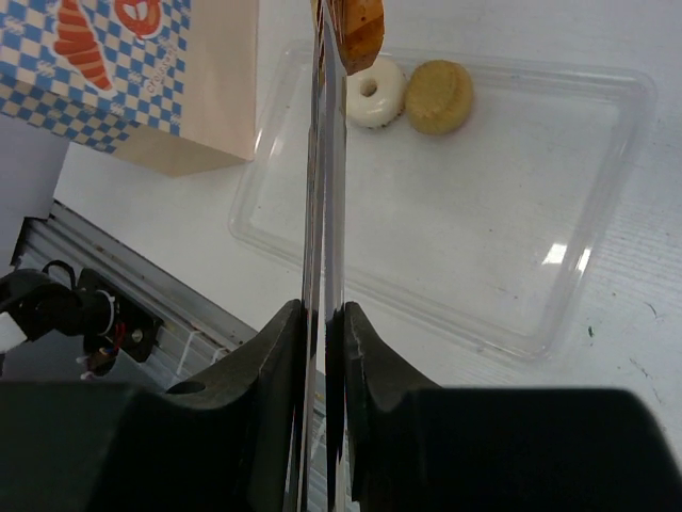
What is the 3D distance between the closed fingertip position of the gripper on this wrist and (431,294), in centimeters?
26.7

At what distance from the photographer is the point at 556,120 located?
0.36 metres

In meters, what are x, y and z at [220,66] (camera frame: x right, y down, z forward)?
(-0.141, -0.227, 0.480)

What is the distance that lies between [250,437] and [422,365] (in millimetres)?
356

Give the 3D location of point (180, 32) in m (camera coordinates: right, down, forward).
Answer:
(-0.169, -0.241, 0.434)

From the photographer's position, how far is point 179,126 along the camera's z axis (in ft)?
1.43

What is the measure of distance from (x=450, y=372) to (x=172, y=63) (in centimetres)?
41.4

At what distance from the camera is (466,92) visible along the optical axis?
0.37 m

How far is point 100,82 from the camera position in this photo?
36.9 cm

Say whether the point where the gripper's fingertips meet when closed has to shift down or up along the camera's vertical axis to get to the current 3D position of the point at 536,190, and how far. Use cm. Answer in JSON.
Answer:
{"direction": "up", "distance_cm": 7.9}

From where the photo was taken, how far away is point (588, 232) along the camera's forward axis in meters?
0.34

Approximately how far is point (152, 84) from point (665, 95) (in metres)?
0.45

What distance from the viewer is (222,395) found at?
6.5 centimetres

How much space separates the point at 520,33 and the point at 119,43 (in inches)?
14.54

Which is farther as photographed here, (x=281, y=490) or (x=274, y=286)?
(x=274, y=286)

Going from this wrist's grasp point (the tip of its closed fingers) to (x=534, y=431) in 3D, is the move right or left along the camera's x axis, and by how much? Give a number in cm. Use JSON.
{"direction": "right", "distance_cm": 2.1}

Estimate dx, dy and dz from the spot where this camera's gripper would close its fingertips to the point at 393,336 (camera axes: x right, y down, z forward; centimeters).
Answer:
(5.8, 5.7, 26.4)

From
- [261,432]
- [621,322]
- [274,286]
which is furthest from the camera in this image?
[274,286]

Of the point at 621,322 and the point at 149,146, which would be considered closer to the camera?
the point at 621,322

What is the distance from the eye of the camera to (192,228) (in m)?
0.56

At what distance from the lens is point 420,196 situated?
41.3cm

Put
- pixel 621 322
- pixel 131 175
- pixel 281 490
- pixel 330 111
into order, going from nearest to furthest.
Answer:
pixel 281 490
pixel 330 111
pixel 621 322
pixel 131 175

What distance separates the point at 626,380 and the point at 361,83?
35.3 centimetres

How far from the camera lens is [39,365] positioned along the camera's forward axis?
694mm

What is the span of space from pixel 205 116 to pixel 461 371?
0.38 metres

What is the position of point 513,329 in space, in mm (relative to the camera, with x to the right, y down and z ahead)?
(150, 58, 362)

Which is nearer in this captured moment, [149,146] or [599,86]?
[599,86]
